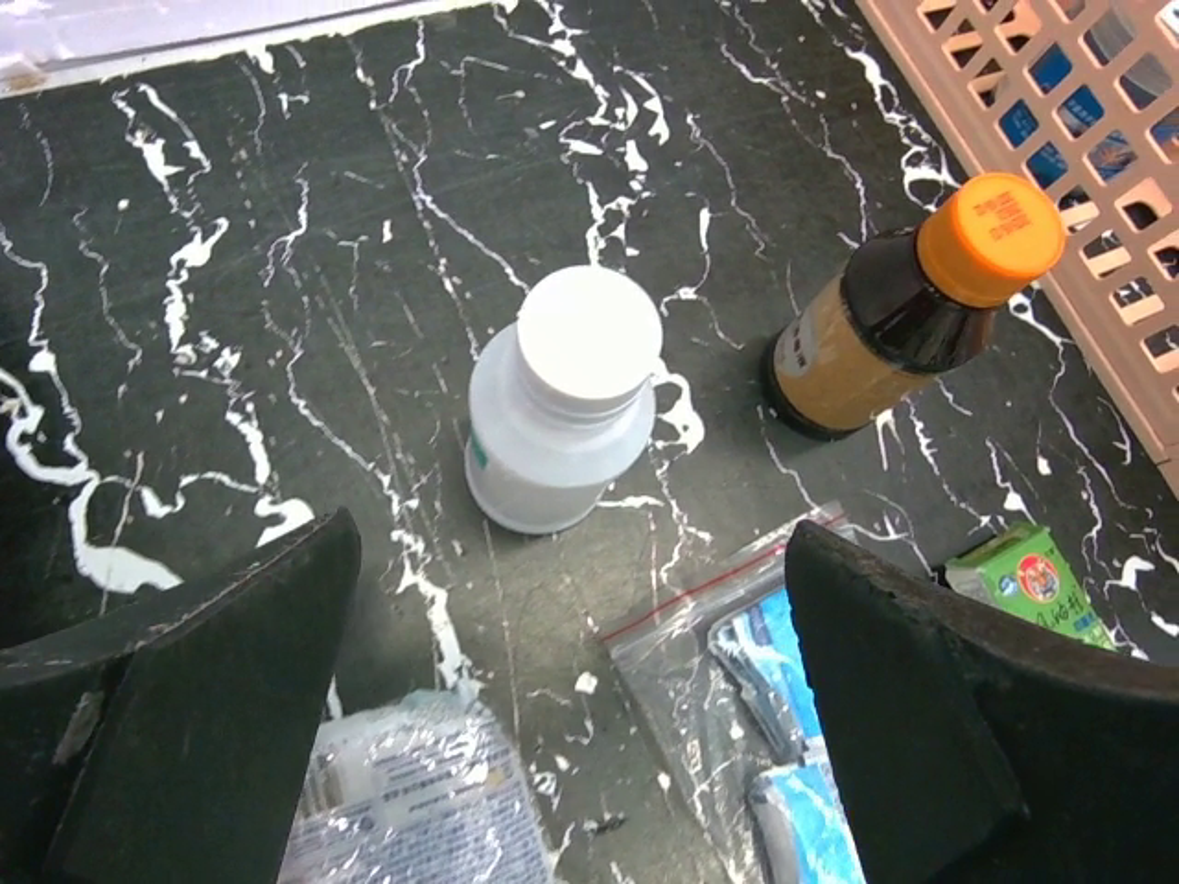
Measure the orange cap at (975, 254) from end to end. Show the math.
Actual size ≈ 3.2 cm
Edges: (940, 288), (1041, 194)
Apparent size = √((1041 - 940)² + (288 - 194)²) = 138 px
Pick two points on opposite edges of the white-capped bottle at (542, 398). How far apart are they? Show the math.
Actual size ≈ 4.4 cm
Edges: (469, 392), (655, 408)
Apparent size = √((655 - 469)² + (408 - 392)²) = 187 px
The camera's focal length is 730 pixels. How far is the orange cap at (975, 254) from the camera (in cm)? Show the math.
Depth = focal length × actual size / apparent size = 730 × 3.2 / 138 = 16.9 cm
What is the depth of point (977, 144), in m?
0.30
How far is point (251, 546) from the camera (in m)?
0.21
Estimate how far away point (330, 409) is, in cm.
23.0
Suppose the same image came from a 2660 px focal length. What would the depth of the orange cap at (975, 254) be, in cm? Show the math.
Depth = focal length × actual size / apparent size = 2660 × 3.2 / 138 = 61.7 cm
